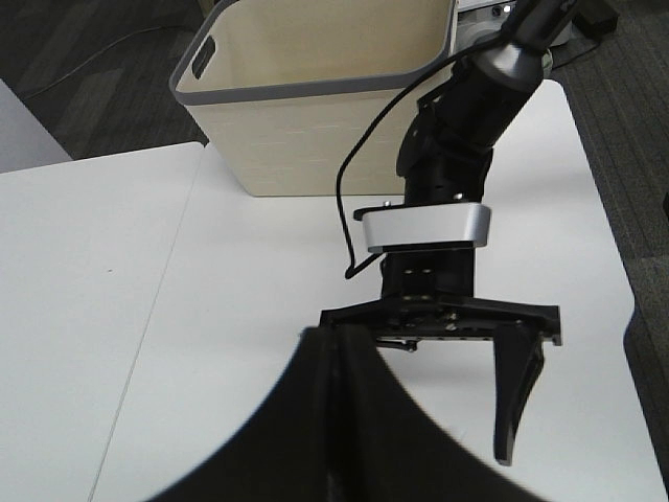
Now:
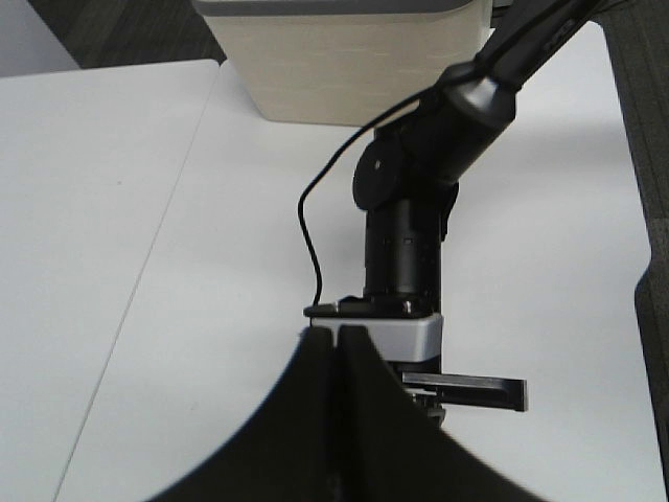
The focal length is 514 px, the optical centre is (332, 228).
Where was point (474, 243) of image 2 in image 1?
hidden
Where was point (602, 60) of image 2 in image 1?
[565, 116]
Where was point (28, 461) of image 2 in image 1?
out of view
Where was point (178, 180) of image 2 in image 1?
[167, 261]
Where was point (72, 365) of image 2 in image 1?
[66, 462]
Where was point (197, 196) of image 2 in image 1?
[186, 275]
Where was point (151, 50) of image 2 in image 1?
[138, 133]
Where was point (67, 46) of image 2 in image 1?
[57, 135]
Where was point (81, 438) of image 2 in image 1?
out of view
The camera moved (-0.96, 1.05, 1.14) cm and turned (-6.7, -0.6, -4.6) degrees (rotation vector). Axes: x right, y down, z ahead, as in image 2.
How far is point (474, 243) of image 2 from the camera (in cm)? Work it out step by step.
Match in image 1: hidden, so can't triangulate
Estimated depth ≈ 59.3 cm
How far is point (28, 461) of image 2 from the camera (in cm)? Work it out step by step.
Match in image 1: out of view, so can't triangulate
Estimated depth ≈ 57.5 cm
